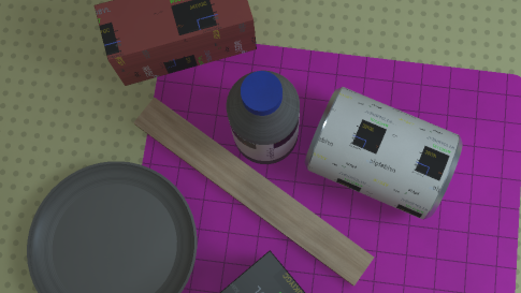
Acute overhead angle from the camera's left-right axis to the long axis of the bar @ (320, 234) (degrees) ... 37
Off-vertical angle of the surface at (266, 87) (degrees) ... 90
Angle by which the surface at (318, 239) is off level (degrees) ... 0
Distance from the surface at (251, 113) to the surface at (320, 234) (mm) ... 141
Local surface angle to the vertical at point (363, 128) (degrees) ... 85
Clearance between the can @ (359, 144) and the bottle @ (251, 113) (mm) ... 15
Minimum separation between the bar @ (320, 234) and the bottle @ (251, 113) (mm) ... 5
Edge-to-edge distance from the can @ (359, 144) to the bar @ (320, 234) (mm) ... 29
